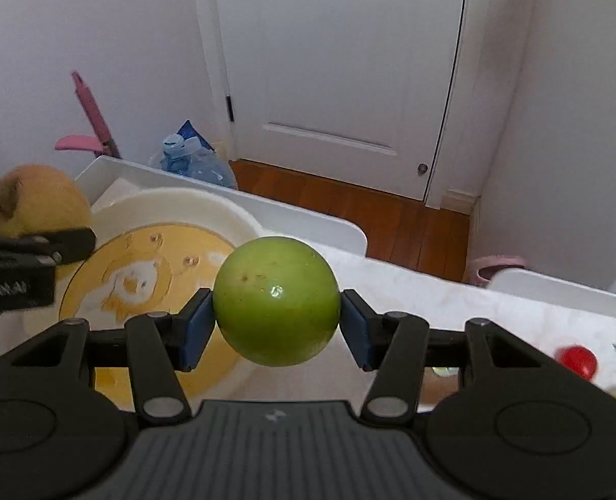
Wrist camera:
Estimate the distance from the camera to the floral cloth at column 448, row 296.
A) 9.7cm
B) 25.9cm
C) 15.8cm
B
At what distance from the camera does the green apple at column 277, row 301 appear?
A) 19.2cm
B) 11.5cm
B
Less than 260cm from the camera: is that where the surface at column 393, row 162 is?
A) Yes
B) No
A
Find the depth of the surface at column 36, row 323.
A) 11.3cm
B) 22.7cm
B
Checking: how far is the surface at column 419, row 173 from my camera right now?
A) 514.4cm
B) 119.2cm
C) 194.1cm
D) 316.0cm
B
